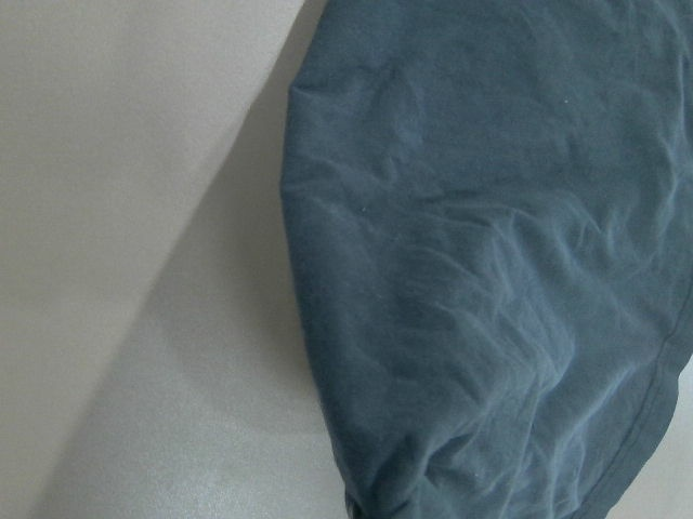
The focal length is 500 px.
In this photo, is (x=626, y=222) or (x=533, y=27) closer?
(x=533, y=27)

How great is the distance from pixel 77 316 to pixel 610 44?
316 millimetres

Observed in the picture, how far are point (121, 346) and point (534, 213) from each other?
21.4 cm

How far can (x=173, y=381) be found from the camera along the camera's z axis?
0.213 meters

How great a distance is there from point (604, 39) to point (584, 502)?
29.9 cm

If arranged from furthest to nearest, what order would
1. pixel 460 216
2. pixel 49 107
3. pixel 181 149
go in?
pixel 460 216 > pixel 181 149 > pixel 49 107

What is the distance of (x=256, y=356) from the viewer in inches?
8.96

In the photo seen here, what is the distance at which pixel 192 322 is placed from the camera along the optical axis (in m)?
0.213

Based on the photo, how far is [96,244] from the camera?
19.2 cm

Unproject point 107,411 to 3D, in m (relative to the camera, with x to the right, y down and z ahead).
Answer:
(-0.096, 0.060, 0.203)

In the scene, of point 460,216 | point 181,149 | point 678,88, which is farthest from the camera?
point 678,88

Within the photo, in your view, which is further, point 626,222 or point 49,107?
point 626,222

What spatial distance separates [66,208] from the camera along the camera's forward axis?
0.185 metres

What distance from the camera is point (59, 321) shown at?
0.189 m

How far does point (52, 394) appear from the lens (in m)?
0.192

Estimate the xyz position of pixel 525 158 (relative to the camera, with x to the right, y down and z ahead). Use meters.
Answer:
(0.097, -0.057, 0.274)

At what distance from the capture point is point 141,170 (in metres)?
0.195

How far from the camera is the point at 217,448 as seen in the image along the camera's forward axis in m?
0.226

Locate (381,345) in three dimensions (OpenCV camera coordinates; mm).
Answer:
(15, 37, 224)

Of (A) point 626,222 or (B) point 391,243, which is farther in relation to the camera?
(A) point 626,222

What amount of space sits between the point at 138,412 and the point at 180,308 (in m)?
0.046

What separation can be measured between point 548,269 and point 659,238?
112 mm

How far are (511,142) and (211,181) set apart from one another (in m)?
0.158
